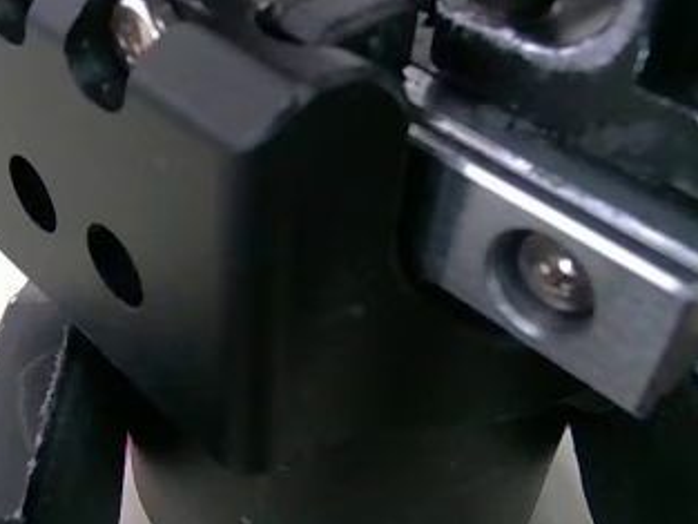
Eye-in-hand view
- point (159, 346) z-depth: 6.0 centimetres
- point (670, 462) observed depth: 7.2 centimetres
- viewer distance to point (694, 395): 7.0 centimetres
